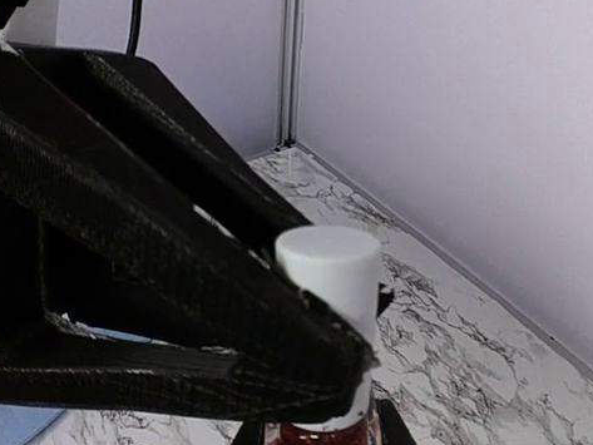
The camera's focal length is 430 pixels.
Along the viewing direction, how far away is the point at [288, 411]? 0.063 metres
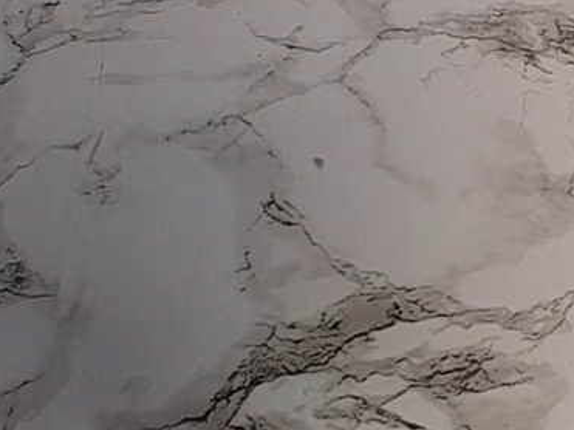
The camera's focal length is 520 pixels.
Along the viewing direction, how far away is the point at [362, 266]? 0.167 metres
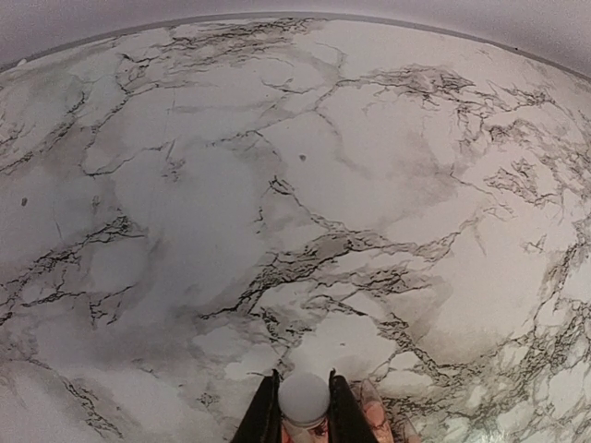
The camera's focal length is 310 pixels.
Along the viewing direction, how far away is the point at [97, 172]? 0.155 metres
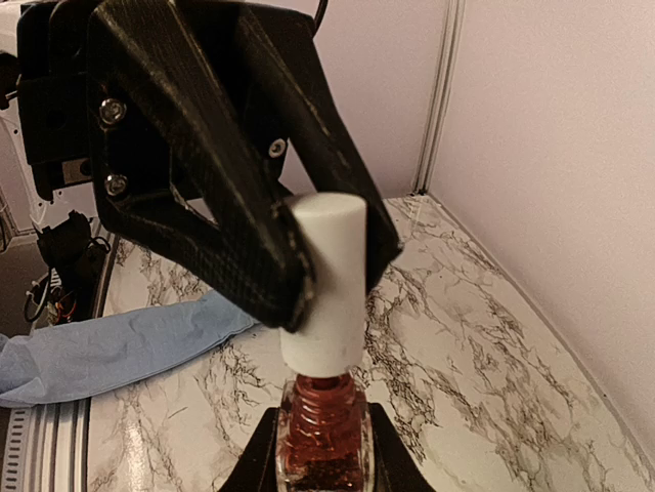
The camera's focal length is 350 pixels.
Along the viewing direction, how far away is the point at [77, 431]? 0.324 metres
